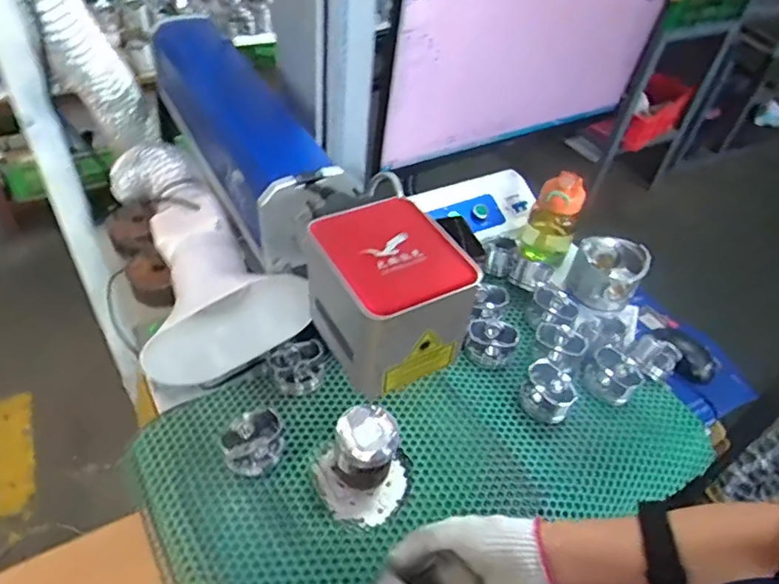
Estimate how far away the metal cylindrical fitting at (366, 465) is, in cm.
67.5
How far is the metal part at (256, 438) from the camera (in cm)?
69.3
